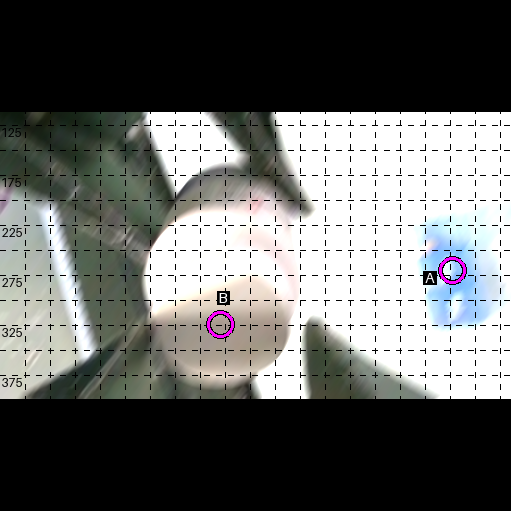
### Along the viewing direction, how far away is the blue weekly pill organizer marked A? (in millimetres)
377 mm

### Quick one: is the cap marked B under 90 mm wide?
yes

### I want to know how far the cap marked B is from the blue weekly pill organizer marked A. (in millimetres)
290 mm

